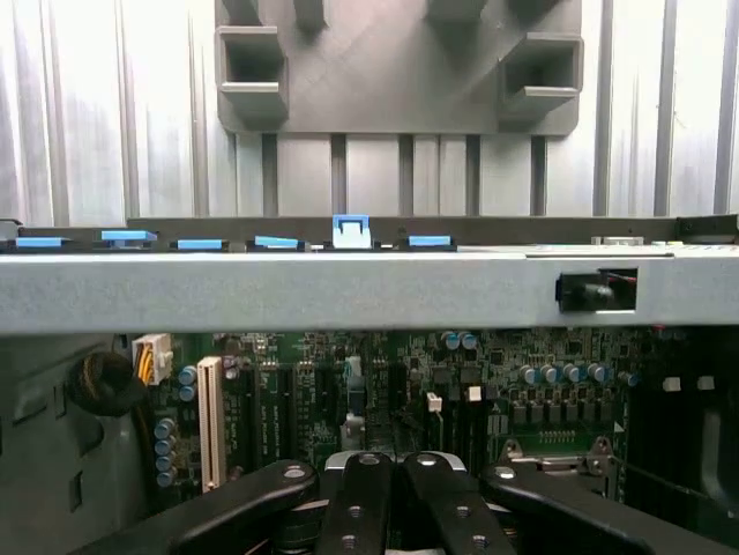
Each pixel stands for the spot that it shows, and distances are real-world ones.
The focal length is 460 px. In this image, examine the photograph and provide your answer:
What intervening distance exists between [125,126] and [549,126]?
24.3 cm

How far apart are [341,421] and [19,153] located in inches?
9.23

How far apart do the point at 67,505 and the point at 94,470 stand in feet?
0.07

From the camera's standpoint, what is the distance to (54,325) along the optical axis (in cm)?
9.6

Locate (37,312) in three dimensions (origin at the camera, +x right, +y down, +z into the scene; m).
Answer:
(-0.071, 0.006, 0.096)

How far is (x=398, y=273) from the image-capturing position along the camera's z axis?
0.10 meters

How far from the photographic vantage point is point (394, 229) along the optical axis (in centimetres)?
25.5

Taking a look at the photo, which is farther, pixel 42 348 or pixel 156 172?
pixel 156 172

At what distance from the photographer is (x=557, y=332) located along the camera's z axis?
25.9 centimetres

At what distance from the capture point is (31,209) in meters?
0.25

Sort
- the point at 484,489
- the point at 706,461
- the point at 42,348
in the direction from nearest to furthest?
the point at 484,489 < the point at 42,348 < the point at 706,461

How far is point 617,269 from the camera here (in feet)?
0.34

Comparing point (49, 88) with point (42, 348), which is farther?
point (49, 88)

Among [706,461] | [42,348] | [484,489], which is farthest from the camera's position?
[706,461]

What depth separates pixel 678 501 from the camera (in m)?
0.27

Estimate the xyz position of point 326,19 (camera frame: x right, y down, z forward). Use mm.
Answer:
(-23, -146, 250)

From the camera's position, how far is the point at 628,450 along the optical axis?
26.9cm

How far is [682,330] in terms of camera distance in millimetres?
258

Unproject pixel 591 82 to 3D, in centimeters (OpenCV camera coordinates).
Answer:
(13.4, -12.0, 27.0)

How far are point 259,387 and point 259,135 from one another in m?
0.14

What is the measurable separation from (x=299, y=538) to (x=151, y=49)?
0.867ft

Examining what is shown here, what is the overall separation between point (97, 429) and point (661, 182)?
0.34 m

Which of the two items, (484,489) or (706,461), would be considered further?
(706,461)
